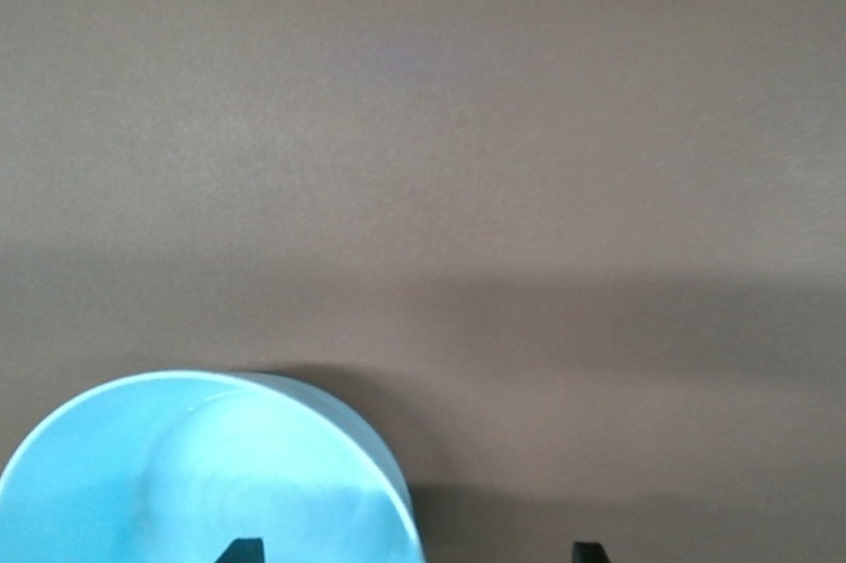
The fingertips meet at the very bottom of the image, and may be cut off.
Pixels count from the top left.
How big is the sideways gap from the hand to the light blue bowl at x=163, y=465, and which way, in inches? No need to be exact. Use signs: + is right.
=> -3
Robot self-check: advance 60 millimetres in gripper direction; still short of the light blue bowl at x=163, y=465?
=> Nope.
